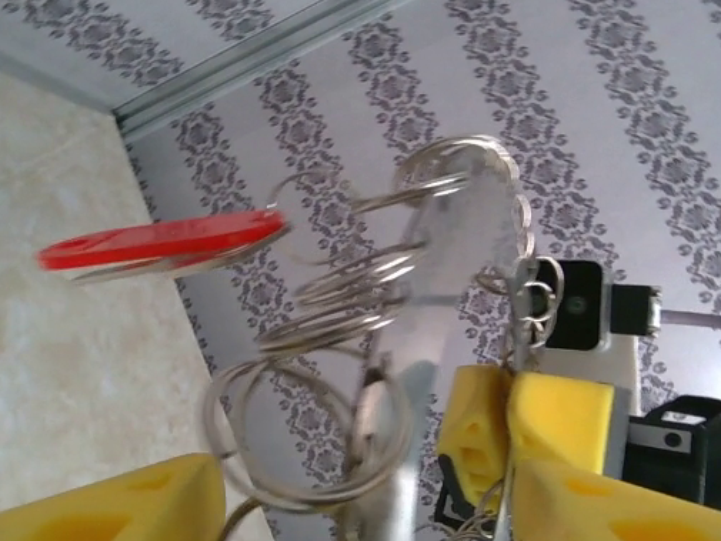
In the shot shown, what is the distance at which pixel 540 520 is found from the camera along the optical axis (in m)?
0.076

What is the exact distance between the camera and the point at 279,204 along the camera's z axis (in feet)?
2.490

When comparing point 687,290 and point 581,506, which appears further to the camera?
point 687,290

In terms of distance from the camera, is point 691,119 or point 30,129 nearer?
point 30,129

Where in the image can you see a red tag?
[160,239]

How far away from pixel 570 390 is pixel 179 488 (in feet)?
0.443

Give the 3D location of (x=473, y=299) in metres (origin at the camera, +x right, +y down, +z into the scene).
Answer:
(0.142, 0.036, 0.707)

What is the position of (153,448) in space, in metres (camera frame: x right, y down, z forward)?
(-0.197, 0.170, 0.532)

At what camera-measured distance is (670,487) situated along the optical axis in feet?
0.686

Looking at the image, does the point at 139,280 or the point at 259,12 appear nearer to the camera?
the point at 139,280

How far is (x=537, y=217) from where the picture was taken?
0.692 metres

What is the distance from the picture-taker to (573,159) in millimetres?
683

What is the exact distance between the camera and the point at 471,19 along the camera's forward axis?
0.707 metres

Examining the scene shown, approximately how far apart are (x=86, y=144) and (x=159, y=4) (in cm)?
17.4

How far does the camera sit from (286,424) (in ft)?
2.464

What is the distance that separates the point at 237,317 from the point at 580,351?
1.918ft

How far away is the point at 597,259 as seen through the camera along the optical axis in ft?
2.221

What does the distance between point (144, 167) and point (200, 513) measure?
2.606 ft
